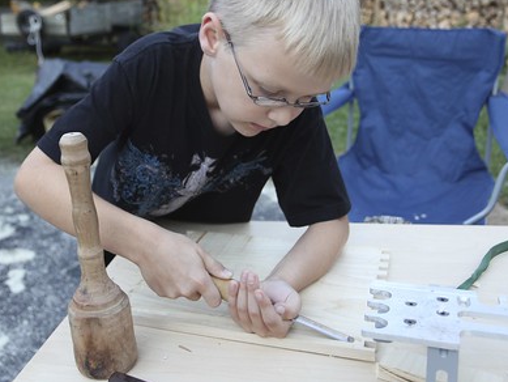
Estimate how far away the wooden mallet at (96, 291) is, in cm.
67.1
